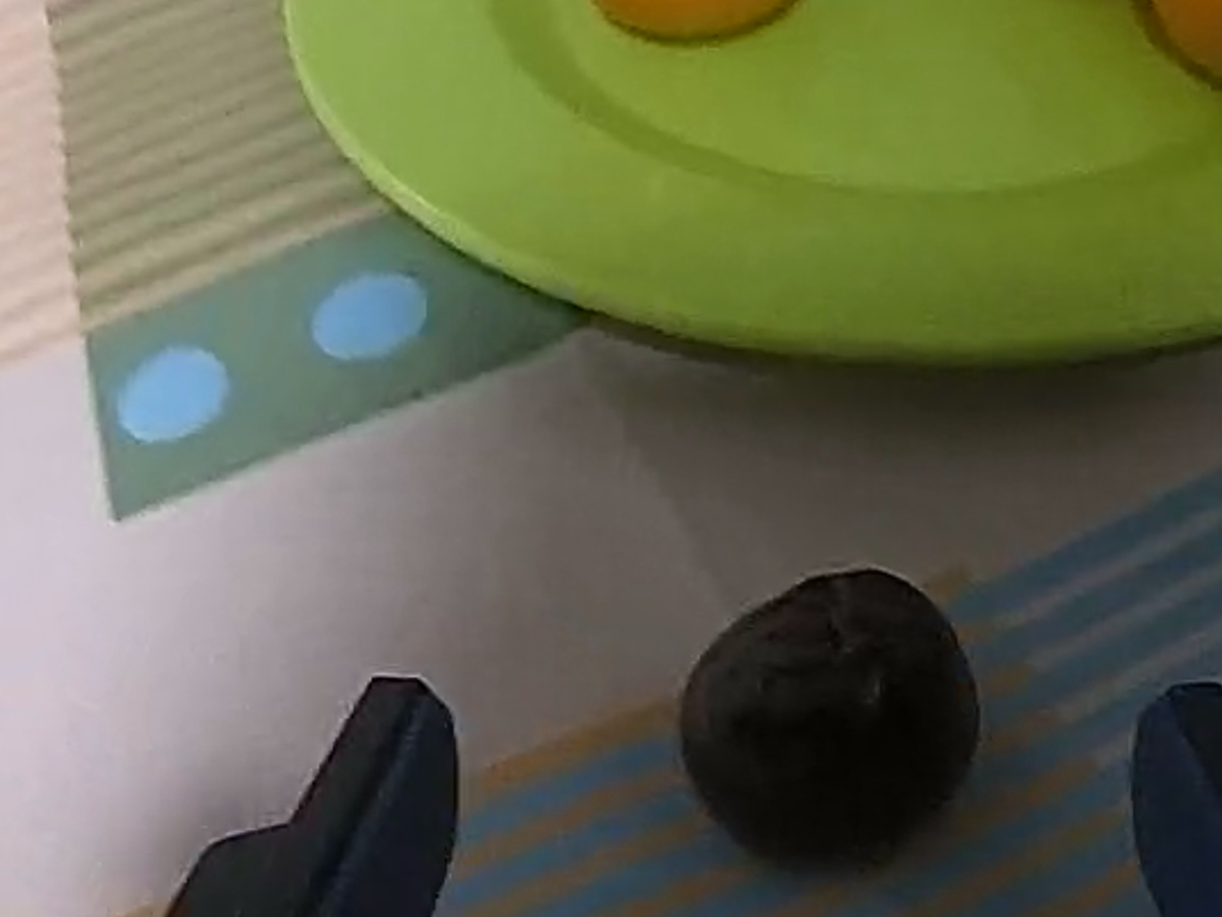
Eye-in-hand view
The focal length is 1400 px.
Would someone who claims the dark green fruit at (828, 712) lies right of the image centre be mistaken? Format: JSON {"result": "no"}
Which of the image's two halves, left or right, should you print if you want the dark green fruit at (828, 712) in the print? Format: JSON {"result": "right"}
